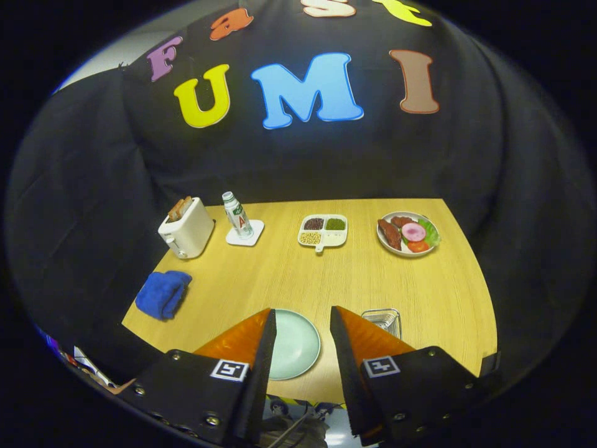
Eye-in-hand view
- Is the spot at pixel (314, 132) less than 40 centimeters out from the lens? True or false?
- False
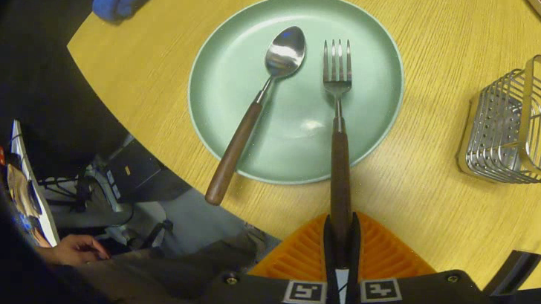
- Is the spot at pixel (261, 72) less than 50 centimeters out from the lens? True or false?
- True
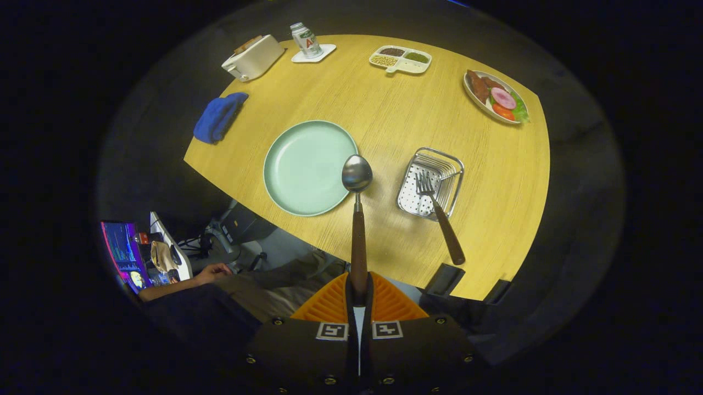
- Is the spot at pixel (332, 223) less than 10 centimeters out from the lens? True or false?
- False
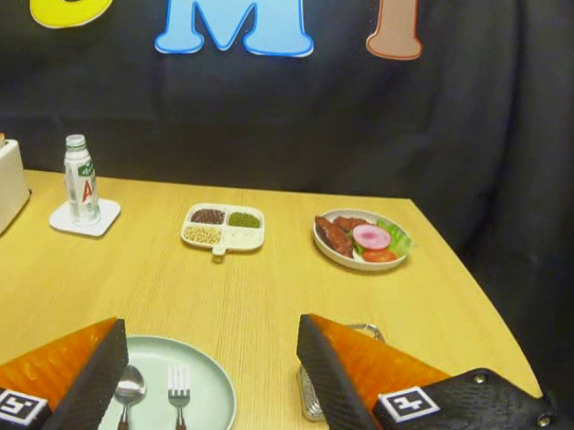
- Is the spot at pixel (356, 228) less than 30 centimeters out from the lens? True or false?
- False
